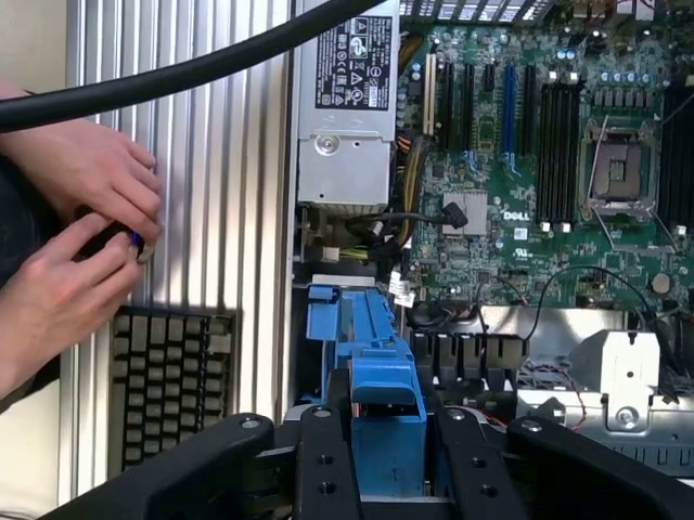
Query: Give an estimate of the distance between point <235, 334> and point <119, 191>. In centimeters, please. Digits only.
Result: 18.4
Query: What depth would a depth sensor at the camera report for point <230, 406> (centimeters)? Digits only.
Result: 45.9
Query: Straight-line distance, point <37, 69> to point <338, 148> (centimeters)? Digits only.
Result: 41.7
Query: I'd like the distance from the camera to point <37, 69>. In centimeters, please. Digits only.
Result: 47.9
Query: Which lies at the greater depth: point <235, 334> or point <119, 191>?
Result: point <235, 334>
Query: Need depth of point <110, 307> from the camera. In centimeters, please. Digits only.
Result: 39.1
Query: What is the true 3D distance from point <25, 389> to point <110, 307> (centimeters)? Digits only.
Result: 14.1
